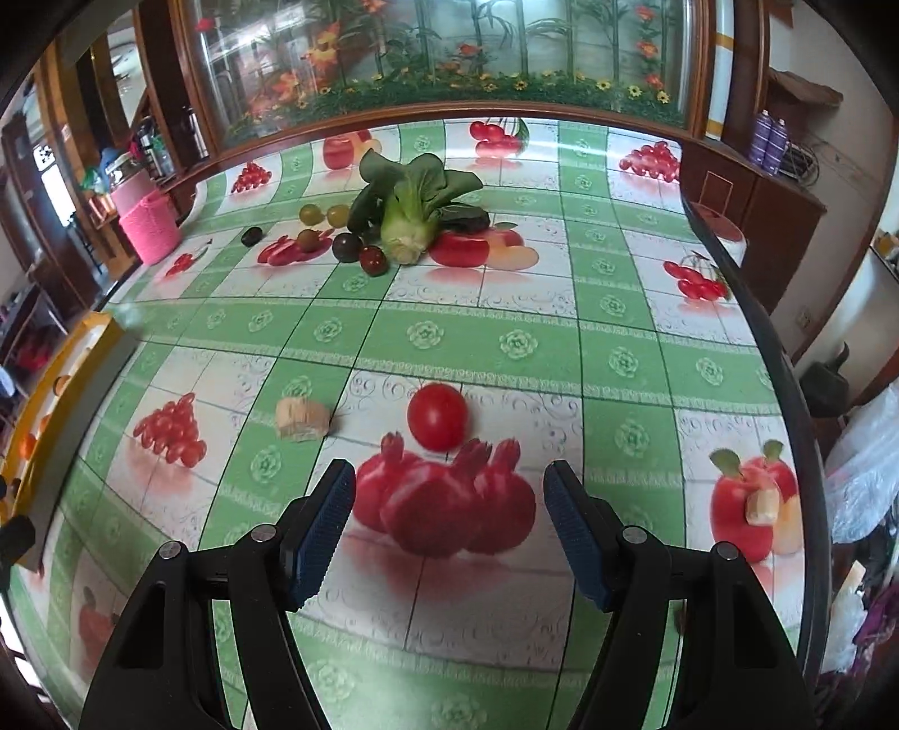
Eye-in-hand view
For a vector drawn from the beige block located at <302, 419> to the red tomato located at <437, 416> in image coordinates, does its horizontal component point left or right?
[1] right [2] left
[1] right

If the red tomato located at <437, 416> were in the middle of the frame, which direction, left or right, would the camera turn to put the beige block located at <302, 419> there instead?
[1] right [2] left
[2] left

Using a heat-style depth colormap where near is light and far is dark, would the red tomato located at <437, 416> or the leafy bok choy be the lighter patch? Select the red tomato located at <437, 416> or the leafy bok choy.
[1] the red tomato [2] the leafy bok choy
[1] the red tomato

With two side-by-side cameras at this spot, which would have the bigger pixel offset between views: the leafy bok choy or the red tomato located at <437, 416>?
[1] the leafy bok choy [2] the red tomato
[2] the red tomato

